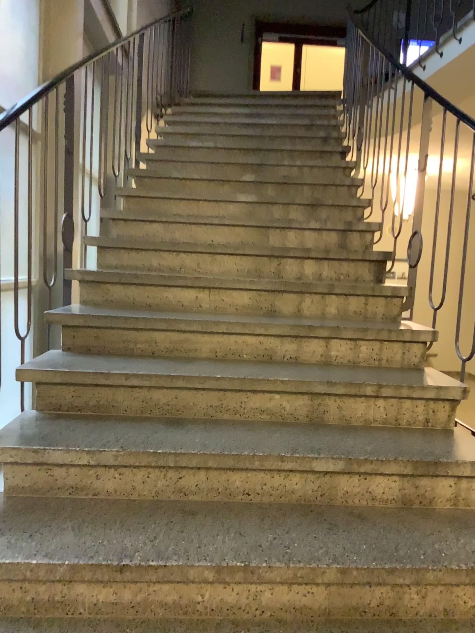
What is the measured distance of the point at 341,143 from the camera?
13.9 feet

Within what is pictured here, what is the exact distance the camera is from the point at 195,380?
1901 millimetres

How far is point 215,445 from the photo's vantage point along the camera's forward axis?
163cm

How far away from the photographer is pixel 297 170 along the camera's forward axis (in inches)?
149

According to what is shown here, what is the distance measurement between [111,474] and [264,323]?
0.95 metres

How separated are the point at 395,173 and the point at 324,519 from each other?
77.9 inches

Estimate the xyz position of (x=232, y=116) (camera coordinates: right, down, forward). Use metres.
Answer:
(-0.04, -1.79, 4.87)

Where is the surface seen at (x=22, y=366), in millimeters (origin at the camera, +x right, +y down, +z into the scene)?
(-777, 205, 1907)

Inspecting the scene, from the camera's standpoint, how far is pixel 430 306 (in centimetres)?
230

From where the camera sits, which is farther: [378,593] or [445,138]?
[445,138]

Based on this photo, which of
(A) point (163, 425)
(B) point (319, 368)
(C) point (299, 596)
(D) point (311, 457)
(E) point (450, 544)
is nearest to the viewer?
(C) point (299, 596)

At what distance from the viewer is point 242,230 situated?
9.69 feet

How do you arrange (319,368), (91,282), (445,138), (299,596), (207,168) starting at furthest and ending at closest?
1. (207,168)
2. (91,282)
3. (445,138)
4. (319,368)
5. (299,596)

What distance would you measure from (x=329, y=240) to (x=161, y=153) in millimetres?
1744

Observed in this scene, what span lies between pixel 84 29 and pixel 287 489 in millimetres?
2935

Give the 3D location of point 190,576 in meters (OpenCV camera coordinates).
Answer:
(-0.11, 0.65, 1.28)

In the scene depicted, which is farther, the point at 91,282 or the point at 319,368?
the point at 91,282

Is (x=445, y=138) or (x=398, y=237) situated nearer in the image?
(x=445, y=138)

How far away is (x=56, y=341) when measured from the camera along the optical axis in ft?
7.31

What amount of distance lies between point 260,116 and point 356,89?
44.5 inches

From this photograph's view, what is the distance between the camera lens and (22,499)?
155 cm

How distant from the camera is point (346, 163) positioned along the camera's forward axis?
3961 millimetres

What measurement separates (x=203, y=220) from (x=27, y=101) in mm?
1099
